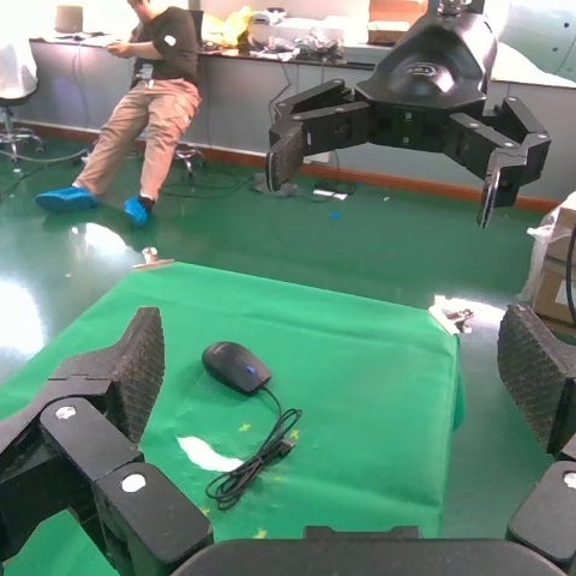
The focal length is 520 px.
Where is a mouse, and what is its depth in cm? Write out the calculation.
Pixel: (235, 367)
Endpoints: (223, 382), (249, 351)
Apparent size = √((249 − 223)² + (382 − 351)²) = 40 px
Actual size ≈ 5.6 cm
Depth = focal length × actual size ÷ apparent size = 520 × 5.6 ÷ 40 = 72.8 cm
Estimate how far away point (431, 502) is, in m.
0.579
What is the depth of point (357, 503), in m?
0.575
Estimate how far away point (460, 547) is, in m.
0.071
